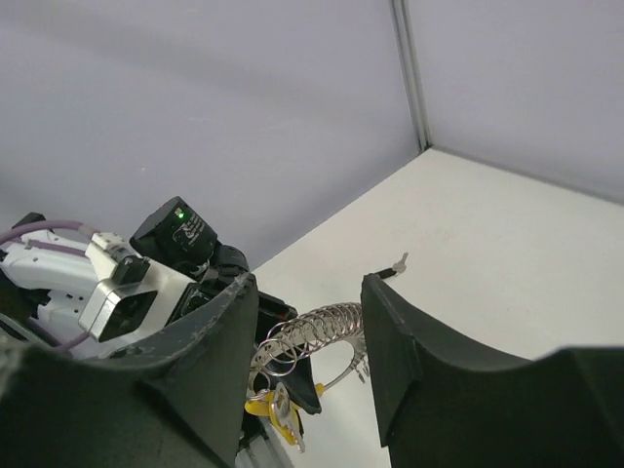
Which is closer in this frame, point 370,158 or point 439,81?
point 439,81

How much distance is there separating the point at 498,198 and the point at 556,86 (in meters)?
0.228

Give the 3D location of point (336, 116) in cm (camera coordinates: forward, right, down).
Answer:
(89.4, 5.5, -28.3)

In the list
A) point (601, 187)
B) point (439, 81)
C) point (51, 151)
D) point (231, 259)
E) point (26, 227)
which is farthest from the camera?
point (439, 81)

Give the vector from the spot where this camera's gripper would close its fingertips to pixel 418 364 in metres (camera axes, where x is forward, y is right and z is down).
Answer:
(-0.078, 0.021, 0.007)

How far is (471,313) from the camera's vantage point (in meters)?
0.608

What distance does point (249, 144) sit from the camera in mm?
814

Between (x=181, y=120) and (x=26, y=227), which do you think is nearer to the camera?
(x=26, y=227)

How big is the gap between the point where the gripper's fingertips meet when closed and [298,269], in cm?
67.8

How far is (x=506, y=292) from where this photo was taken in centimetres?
61.7

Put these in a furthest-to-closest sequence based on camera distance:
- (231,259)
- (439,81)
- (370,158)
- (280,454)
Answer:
(370,158) > (439,81) > (280,454) > (231,259)

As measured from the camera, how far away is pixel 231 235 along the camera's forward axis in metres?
0.882

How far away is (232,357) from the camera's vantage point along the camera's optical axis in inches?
4.02

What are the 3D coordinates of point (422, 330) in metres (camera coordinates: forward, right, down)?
(0.090, 0.026, 0.022)

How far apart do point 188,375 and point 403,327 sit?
50 millimetres

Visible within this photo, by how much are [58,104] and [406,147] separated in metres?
0.800

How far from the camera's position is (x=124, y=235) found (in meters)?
0.756

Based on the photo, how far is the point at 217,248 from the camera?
1.285 feet

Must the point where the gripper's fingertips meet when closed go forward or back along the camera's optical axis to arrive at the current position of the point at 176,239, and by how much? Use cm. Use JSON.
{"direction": "forward", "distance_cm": 19.2}

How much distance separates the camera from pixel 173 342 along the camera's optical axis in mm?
80

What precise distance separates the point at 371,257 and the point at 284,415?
0.552 metres

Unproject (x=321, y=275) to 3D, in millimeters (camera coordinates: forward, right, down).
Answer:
(789, 16, 80)

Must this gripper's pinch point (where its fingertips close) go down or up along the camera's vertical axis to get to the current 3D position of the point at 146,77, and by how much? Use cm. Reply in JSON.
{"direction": "up", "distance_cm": 29.9}

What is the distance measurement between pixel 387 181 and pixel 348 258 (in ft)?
0.897

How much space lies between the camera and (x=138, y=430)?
55mm

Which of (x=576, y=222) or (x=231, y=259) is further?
(x=576, y=222)

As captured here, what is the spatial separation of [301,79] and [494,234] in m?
0.507
